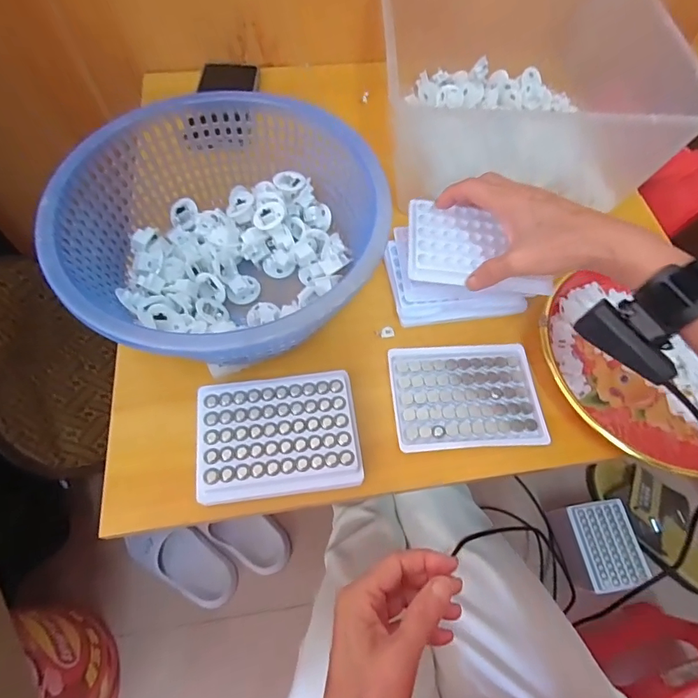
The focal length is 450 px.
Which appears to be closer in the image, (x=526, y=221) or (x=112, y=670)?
(x=526, y=221)

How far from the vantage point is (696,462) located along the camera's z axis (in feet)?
1.251

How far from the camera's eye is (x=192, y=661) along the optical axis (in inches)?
32.49

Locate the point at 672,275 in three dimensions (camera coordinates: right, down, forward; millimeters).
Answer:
(197, -45, 272)

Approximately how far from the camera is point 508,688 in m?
0.393

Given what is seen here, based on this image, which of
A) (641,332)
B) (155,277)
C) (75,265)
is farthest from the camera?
(155,277)

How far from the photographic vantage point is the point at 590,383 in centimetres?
41.2

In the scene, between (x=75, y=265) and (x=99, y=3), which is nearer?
(x=75, y=265)

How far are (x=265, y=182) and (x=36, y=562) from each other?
2.105 feet

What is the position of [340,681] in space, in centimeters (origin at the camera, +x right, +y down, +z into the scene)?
(-0.5, 18.5, 24.9)

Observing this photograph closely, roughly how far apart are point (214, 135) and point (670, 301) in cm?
42.2

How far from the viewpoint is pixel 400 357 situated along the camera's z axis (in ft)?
1.353

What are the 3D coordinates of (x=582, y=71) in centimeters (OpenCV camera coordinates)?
(32.6, -38.7, 62.1)

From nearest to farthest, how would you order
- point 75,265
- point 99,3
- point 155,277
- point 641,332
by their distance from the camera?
point 641,332
point 75,265
point 155,277
point 99,3

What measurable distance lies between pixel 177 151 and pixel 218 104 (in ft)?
0.203

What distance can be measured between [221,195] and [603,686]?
616 millimetres

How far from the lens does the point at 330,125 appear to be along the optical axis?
40.7 cm

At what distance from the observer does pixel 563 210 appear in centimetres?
31.9

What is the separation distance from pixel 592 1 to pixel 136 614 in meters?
1.158

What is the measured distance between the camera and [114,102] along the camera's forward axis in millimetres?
660

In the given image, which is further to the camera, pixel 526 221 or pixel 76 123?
pixel 76 123

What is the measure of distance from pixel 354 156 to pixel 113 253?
24.3 centimetres

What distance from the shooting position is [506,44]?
24.81 inches
